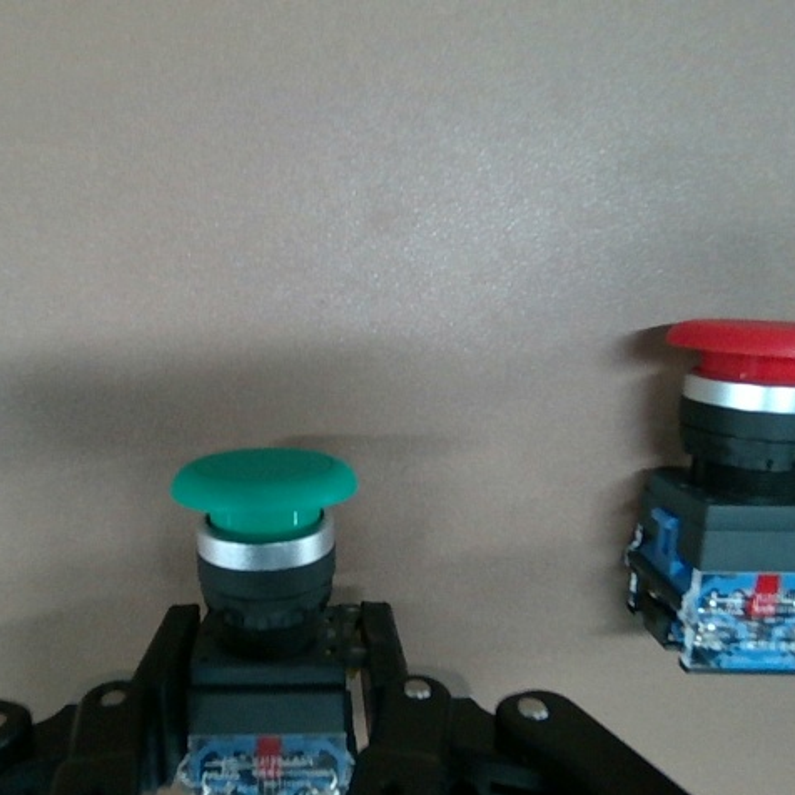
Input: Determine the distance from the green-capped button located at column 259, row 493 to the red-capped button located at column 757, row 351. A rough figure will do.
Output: ~4 inches
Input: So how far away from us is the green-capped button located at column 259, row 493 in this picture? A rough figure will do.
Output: ~5 inches
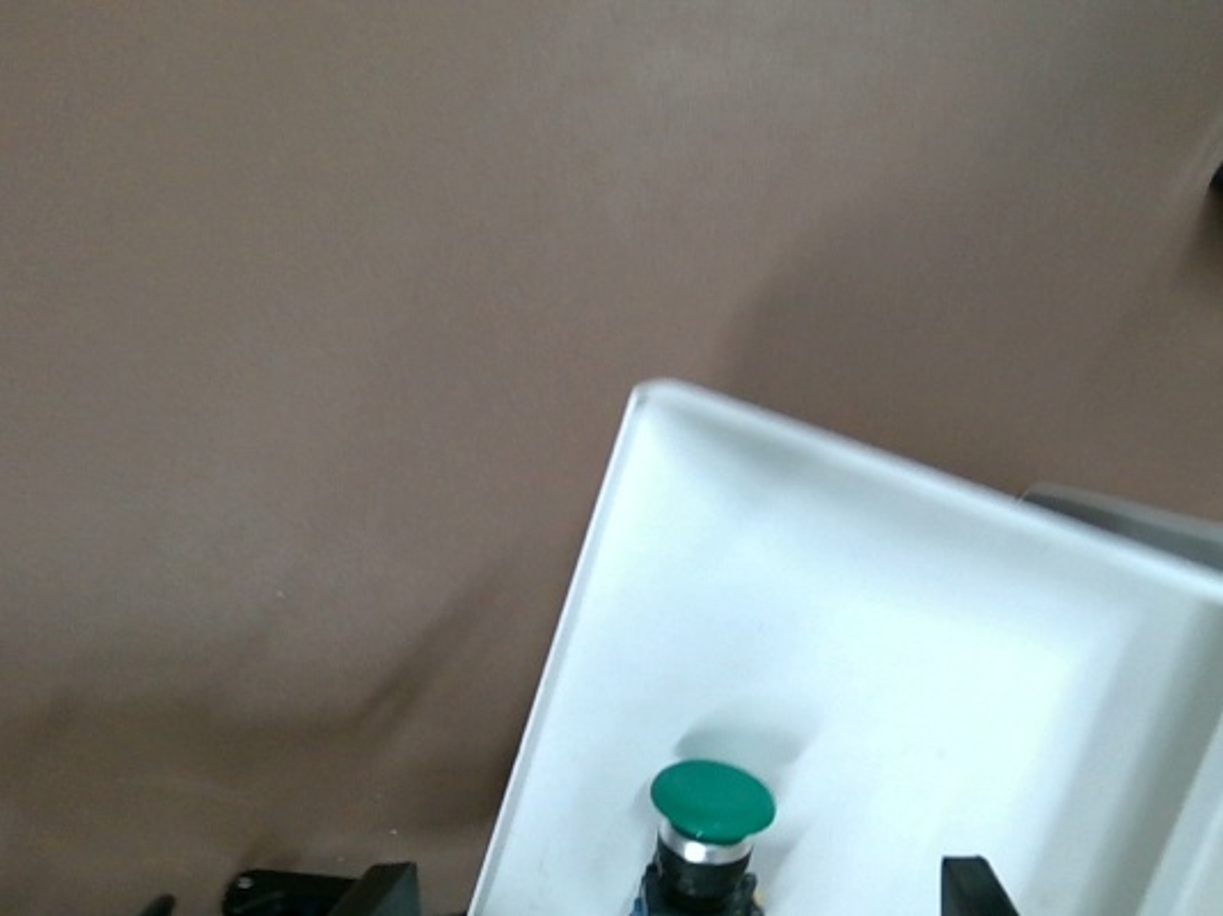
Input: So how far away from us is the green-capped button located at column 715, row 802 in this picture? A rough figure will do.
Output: ~11 inches
